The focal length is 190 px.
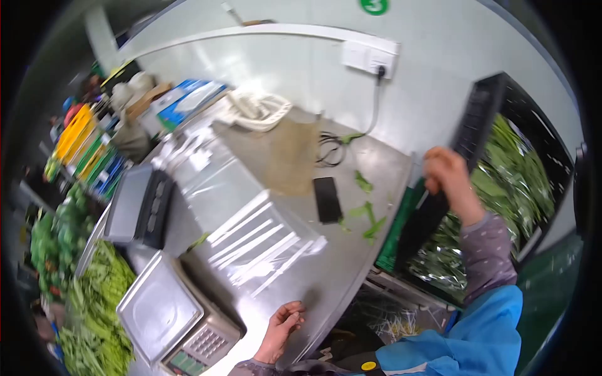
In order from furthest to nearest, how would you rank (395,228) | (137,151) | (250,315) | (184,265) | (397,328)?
1. (137,151)
2. (397,328)
3. (395,228)
4. (184,265)
5. (250,315)

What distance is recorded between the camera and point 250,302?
0.486 meters

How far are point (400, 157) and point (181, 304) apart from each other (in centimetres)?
89.8

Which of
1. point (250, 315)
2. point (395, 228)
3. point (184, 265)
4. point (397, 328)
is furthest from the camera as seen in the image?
point (397, 328)

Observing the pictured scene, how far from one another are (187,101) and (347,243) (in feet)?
4.032

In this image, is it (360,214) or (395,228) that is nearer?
(360,214)

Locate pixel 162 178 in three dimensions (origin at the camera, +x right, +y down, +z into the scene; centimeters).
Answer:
(-54.4, -5.9, 65.1)

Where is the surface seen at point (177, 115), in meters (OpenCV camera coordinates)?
(-0.740, -0.481, 0.973)

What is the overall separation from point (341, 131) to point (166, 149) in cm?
85.3

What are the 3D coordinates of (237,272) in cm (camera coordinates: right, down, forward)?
(-17.5, 24.4, 53.3)

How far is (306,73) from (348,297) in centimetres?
84.6

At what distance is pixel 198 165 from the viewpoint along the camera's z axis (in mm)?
741

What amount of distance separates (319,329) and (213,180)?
0.628 m

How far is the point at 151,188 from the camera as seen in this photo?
1.911 ft

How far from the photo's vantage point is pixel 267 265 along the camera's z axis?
1.754 ft

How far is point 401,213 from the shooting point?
75.0 cm

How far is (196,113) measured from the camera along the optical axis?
2.969ft

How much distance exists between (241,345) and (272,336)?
235 millimetres

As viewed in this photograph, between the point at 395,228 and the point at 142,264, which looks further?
the point at 395,228

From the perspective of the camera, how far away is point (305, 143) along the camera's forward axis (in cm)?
73.9

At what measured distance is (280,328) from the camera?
0.316 m

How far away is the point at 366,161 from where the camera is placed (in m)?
0.754

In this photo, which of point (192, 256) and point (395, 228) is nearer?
point (192, 256)
